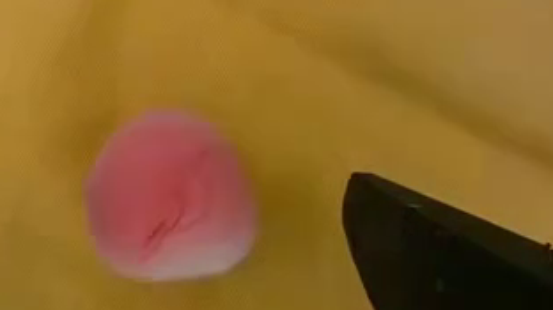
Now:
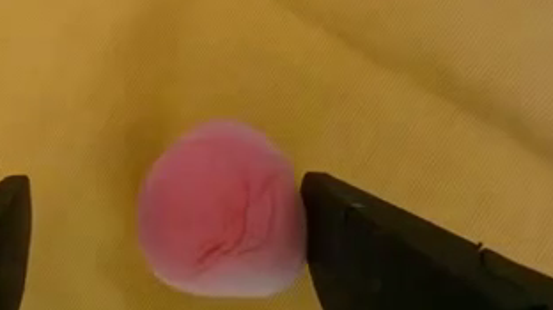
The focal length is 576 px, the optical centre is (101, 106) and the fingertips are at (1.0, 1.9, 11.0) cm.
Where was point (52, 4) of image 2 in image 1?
out of view
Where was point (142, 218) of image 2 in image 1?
[90, 208]
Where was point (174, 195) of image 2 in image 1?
[121, 184]
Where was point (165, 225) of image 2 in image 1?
[112, 213]
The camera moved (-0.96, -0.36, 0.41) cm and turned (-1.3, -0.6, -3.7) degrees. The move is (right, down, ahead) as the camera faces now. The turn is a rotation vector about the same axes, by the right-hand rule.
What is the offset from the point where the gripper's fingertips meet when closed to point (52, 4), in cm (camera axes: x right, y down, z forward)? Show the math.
In image 1: out of view, so can't triangulate
Estimated depth ≈ 12.2 cm
Right of the camera = (x - centre x) * depth / focal length = (52 - 101) * 12.2 / 576 = -1.0 cm
Down from the camera = (y - centre y) * depth / focal length = (4 - 106) * 12.2 / 576 = -2.2 cm
Offset = (right, down, depth) - fingertips = (-1.0, -2.2, 12.2) - (1.0, 1.9, 11.0) = (-2.0, -4.1, 1.2) cm
Is that point where the fingertips would close? no
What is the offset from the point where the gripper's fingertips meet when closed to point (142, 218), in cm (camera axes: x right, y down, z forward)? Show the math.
In image 1: (90, 208)
Lens distortion: small
Without the rotation = (90, 208) rotated by (1.3, 0.6, 3.7) degrees = (90, 194)
Shift in x = 90 - 142 = -52 px
Pixels from centre = 90 - 101 = -11 px
Depth = (focal length * move right - pixels from centre * move ahead) / shift = (576 * (-0.96) - (-11) * 0.41) / (-52) = (-552.96 - (-4.51)) / (-52) = -548.45 / (-52) = 10.5 cm
Right of the camera = (x - centre x) * depth / focal length = (142 - 101) * 10.5 / 576 = 0.7 cm
Down from the camera = (y - centre y) * depth / focal length = (218 - 106) * 10.5 / 576 = 2.0 cm
Offset = (right, down, depth) - fingertips = (0.7, 2.0, 10.5) - (1.0, 1.9, 11.0) = (-0.3, 0.1, -0.5) cm
Is that point where the fingertips would close? yes
